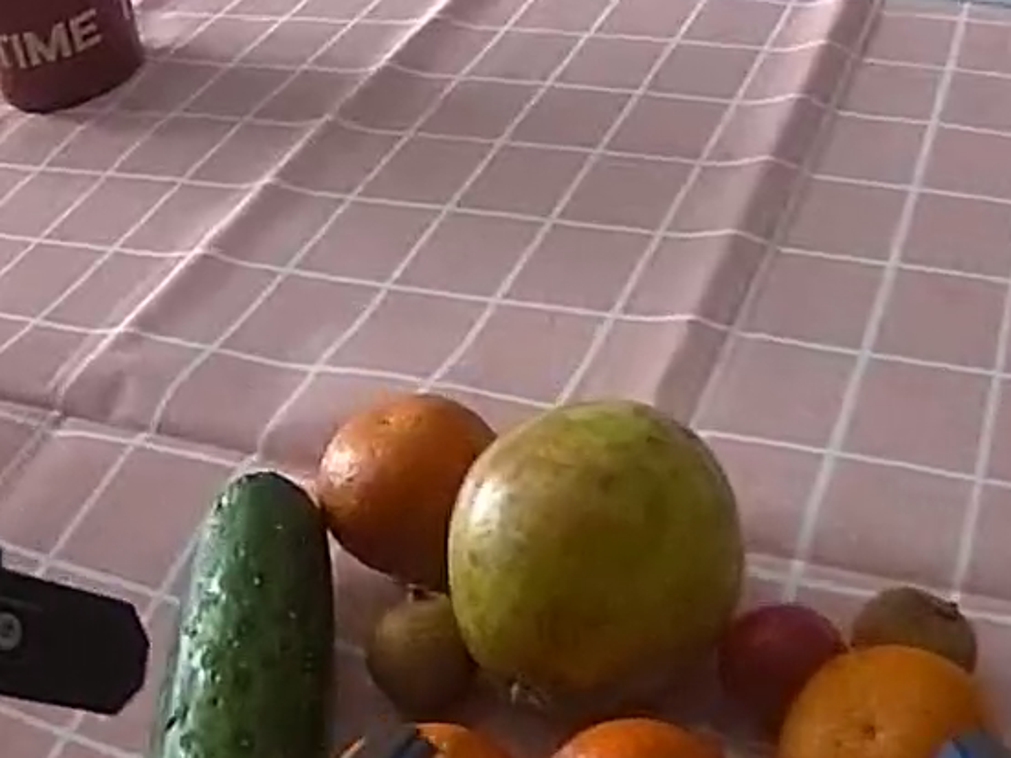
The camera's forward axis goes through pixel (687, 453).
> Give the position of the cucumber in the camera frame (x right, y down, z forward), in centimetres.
(-8.9, 5.4, 26.4)
